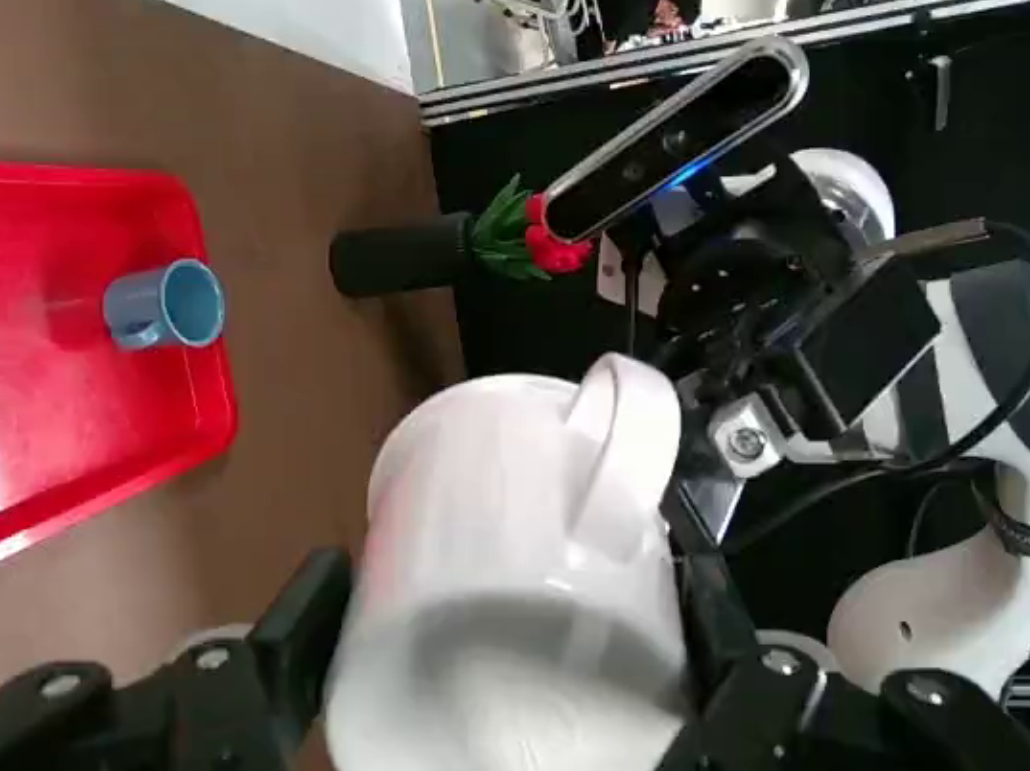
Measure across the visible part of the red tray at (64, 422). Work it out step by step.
Real size ~ 27.4 cm
Opposite edges: (89, 169), (89, 514)
Apparent size = 514 - 169 = 345 px
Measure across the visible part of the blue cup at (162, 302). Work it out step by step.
Real size ~ 6.6 cm
Opposite edges: (161, 266), (165, 345)
Apparent size = sqrt((165 - 161)**2 + (345 - 266)**2) = 79 px
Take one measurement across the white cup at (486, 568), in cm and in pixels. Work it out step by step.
Real size ~ 5.5 cm
Opposite edges: (359, 568), (670, 568)
Apparent size = 670 - 359 = 311 px
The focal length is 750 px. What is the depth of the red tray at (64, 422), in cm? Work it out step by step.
Depth = focal length * real size / apparent size = 750 * 27.4 / 345 = 59.6 cm
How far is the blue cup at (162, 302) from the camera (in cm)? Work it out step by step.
Depth = focal length * real size / apparent size = 750 * 6.6 / 79 = 62.7 cm
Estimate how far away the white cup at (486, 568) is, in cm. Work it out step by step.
Depth = focal length * real size / apparent size = 750 * 5.5 / 311 = 13.3 cm
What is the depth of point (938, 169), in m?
1.130
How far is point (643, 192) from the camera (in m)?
0.258
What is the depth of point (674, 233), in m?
0.277
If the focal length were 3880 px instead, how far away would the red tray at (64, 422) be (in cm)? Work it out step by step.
Depth = focal length * real size / apparent size = 3880 * 27.4 / 345 = 308.2 cm
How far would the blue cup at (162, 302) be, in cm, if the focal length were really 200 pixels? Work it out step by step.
Depth = focal length * real size / apparent size = 200 * 6.6 / 79 = 16.7 cm
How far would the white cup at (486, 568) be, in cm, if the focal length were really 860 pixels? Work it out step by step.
Depth = focal length * real size / apparent size = 860 * 5.5 / 311 = 15.2 cm
